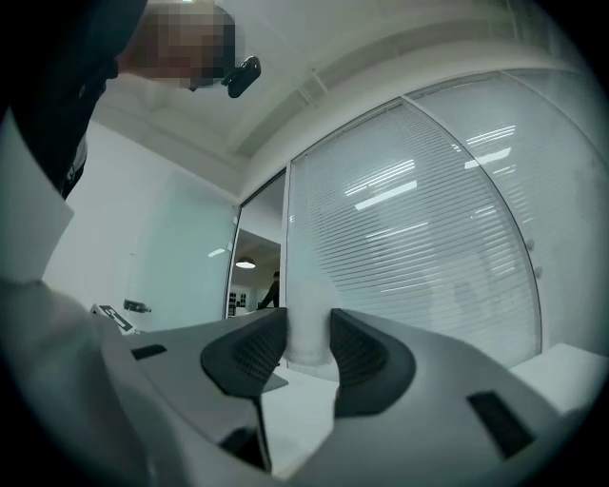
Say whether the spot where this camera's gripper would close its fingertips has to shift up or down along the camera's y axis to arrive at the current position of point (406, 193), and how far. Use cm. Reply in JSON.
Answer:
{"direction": "up", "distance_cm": 25.4}

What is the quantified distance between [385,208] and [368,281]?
0.320 metres

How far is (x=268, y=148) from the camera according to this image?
176.9 centimetres

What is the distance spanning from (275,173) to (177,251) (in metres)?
1.194

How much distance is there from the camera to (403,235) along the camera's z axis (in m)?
0.498

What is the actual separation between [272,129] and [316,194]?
176.2 cm

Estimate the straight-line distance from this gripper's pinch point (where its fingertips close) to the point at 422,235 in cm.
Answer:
55.7

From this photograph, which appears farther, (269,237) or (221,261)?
(269,237)

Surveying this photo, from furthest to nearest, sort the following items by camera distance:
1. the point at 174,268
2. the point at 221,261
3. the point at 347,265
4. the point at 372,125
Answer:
the point at 221,261 > the point at 174,268 > the point at 372,125 > the point at 347,265

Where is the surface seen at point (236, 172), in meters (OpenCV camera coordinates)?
(-1.120, -1.070, 2.015)

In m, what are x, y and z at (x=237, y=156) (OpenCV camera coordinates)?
(-1.180, -1.415, 2.084)

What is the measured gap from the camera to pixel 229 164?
6.351ft

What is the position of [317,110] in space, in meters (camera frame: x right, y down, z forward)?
(0.110, -1.449, 1.284)

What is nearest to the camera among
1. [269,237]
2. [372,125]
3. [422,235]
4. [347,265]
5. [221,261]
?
[422,235]

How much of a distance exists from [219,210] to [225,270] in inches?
27.38

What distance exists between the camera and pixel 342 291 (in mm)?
595

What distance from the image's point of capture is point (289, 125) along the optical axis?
1.611m

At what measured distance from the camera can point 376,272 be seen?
20.79 inches

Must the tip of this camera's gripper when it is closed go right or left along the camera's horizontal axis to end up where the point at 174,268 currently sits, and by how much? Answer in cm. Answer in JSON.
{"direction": "left", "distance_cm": 116.1}

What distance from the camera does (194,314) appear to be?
3.309ft

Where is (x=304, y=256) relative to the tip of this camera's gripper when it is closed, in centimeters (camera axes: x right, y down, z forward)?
(-0.7, 3.7, 69.0)

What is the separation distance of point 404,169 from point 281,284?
0.897 metres

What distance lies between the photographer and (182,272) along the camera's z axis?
103.5 cm

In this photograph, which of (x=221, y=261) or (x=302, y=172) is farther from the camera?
(x=221, y=261)

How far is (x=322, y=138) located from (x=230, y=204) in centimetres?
131.6

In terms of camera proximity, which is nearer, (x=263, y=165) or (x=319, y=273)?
(x=319, y=273)

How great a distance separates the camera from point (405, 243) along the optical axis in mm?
484
